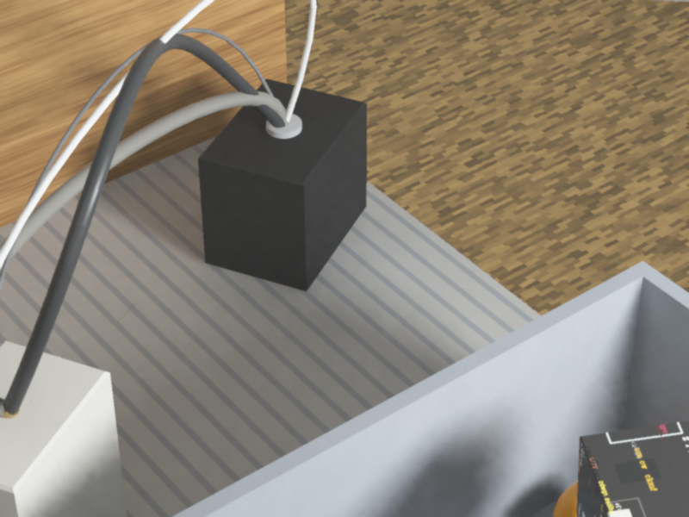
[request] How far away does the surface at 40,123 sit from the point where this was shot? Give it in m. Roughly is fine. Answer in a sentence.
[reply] The camera's distance to the surface at 40,123 comes out to 1.4 m.
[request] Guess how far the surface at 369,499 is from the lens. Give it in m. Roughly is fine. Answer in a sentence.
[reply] The surface at 369,499 lies at roughly 1.1 m from the camera.
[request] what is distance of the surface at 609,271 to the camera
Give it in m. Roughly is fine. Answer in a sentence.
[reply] The surface at 609,271 lies at roughly 2.8 m from the camera.
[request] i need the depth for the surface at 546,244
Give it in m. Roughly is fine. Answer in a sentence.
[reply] The camera sees the surface at 546,244 at a depth of 2.9 m.
